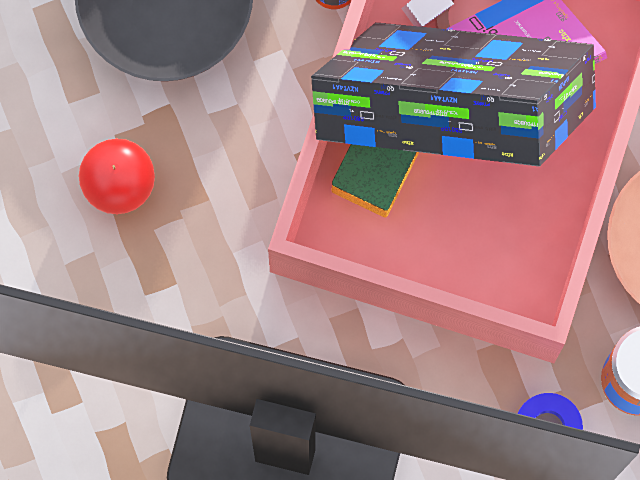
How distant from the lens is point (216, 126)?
2857 mm

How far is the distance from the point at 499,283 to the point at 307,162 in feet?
0.808

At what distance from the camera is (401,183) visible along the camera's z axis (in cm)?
281.0

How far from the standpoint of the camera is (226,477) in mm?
2776

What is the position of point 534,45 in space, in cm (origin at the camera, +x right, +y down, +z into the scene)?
(20.8, -18.9, 272.3)

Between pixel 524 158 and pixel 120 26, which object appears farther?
pixel 120 26

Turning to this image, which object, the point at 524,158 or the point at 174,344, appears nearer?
the point at 174,344

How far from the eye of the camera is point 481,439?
7.957 ft

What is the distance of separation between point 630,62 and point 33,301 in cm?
82.4

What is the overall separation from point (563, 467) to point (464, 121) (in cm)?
36.5

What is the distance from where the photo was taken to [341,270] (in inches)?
106.54

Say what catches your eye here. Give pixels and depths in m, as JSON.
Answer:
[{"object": "box", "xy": [455, 93], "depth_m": 2.631}]

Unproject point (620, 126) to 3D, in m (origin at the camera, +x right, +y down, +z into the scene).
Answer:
(0.293, -0.111, 2.735)

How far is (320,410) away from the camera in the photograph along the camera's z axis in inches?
98.47

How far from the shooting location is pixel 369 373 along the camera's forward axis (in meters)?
2.797

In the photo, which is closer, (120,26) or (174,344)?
(174,344)

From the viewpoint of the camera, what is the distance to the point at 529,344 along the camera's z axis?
2753 mm

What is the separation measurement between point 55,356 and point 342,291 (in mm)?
343
